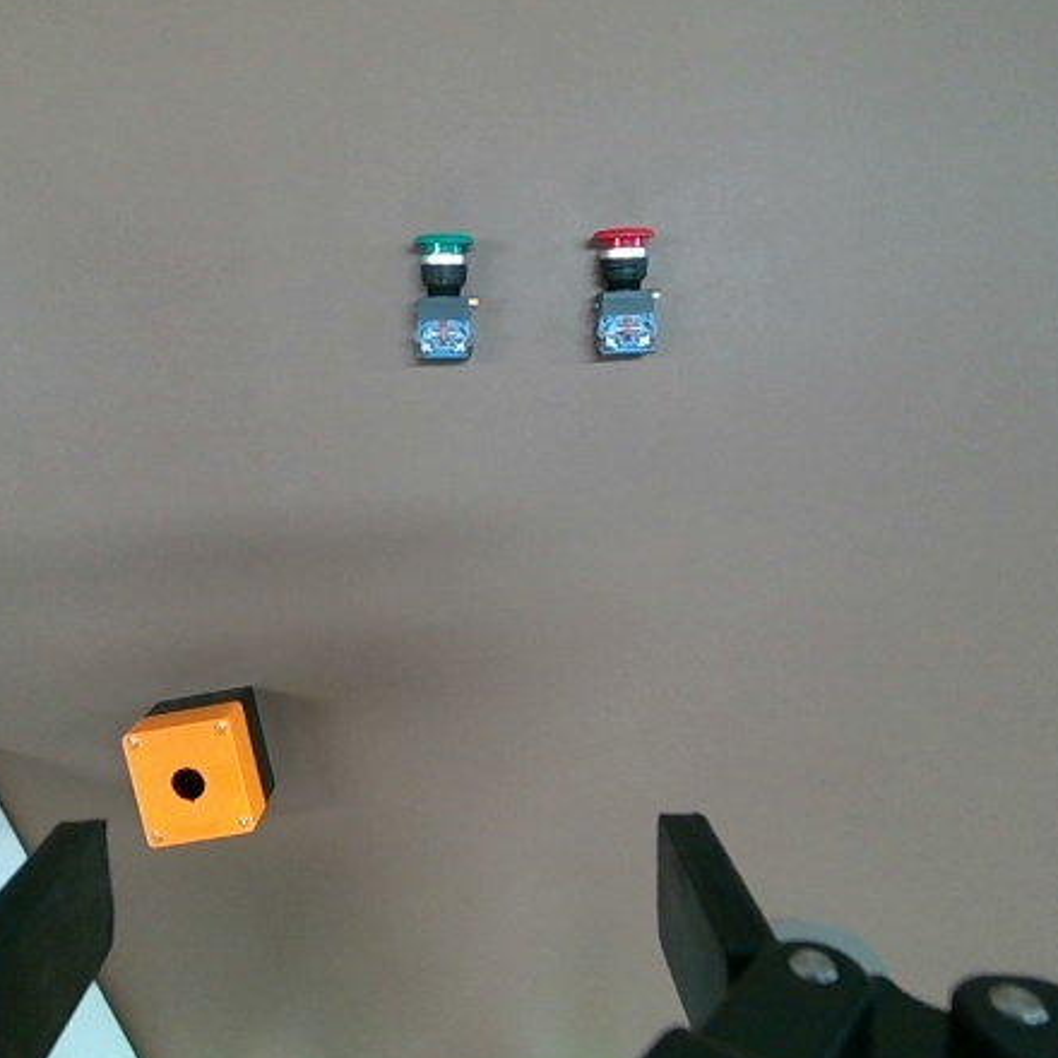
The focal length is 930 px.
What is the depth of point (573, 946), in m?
0.665
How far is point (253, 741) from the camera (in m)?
0.631
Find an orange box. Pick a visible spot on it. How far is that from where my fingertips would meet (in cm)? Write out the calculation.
Where the fingertips would meet: at (384, 833), depth: about 16.4 cm
Orange box: at (195, 756), depth: about 59.4 cm
Forward = object depth - fingertip depth = 59.4 - 16.4 = 43.0 cm
Right of the fingertips: about -14.9 cm
Down from the fingertips: about 10.8 cm
Straight-line distance = sqrt(forward^2 + right^2 + down^2) = sqrt(43.0^2 + (-14.9)^2 + 10.8^2) = 46.8 cm
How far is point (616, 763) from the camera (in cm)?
64.5
